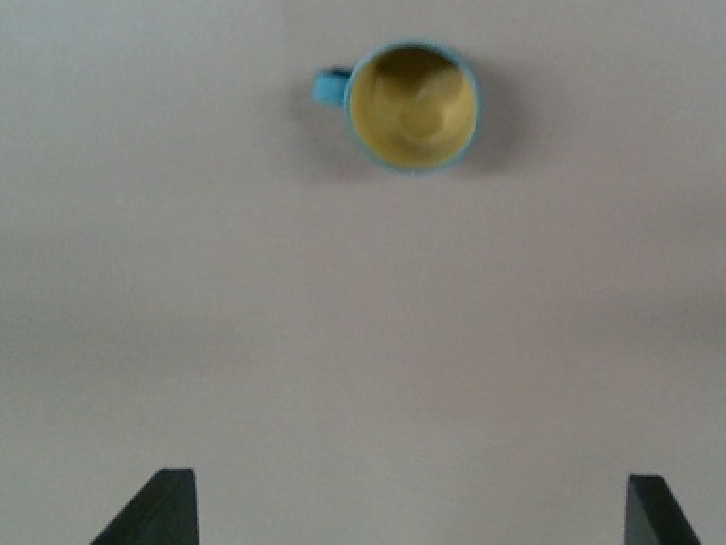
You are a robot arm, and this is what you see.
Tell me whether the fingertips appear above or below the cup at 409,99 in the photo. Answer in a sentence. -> In the photo, the fingertips are below the cup at 409,99.
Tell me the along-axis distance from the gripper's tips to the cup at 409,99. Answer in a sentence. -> In the gripper's forward direction, the gap from the tips to the cup at 409,99 measures 390 mm.
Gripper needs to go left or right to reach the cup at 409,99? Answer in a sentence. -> With respect to the fingers, the cup at 409,99 is located on the left.
